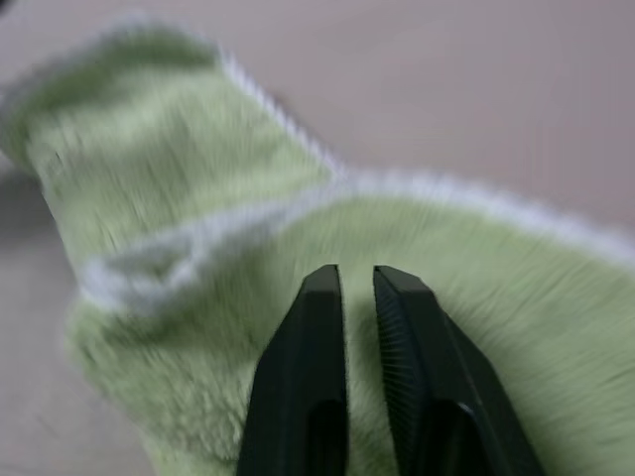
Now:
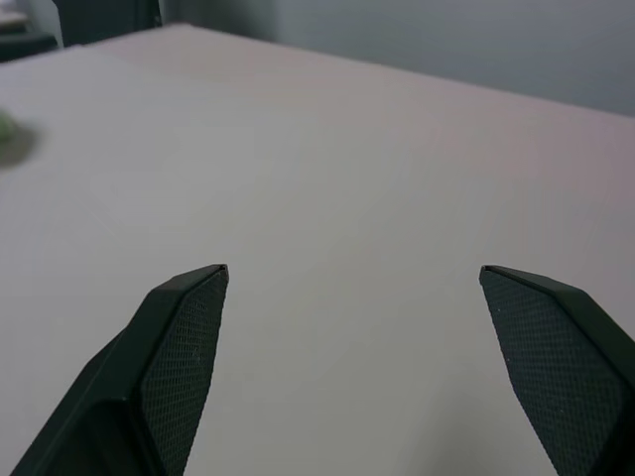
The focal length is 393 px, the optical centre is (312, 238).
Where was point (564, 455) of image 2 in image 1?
on the gripper
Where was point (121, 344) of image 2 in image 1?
on the gripper
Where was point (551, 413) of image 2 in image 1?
on the gripper
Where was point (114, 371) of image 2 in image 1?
on the gripper
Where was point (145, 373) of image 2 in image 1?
on the gripper
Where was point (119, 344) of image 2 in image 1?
on the gripper
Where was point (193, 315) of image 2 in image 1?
on the gripper
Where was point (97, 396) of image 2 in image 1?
on the gripper
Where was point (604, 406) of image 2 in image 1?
on the gripper
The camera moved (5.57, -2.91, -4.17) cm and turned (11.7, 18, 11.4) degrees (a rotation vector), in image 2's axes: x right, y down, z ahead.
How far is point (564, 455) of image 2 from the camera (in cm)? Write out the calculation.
Same point in image 1: it moves with the camera, so can't triangulate
Depth: about 6.9 cm
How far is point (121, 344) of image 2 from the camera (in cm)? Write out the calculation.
Same point in image 1: it moves with the camera, so can't triangulate
Depth: about 6.3 cm
